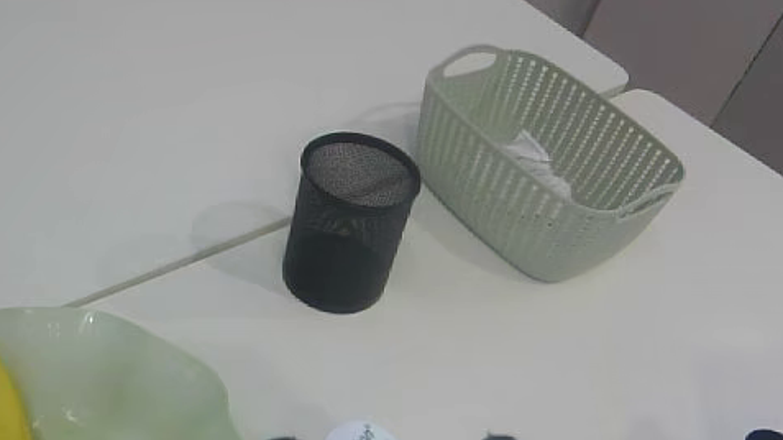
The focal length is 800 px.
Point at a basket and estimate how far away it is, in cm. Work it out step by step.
Location: (622, 174)
Endpoints: (431, 71), (630, 241)
Size in the image = sqrt((630 - 431)**2 + (241 - 71)**2) = 262 px
Real size ~ 21.7 cm
Depth = focal length * real size / size in the image = 800 * 21.7 / 262 = 66.3 cm
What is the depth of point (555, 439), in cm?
55.4
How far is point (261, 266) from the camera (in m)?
0.605
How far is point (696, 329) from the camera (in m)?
0.672
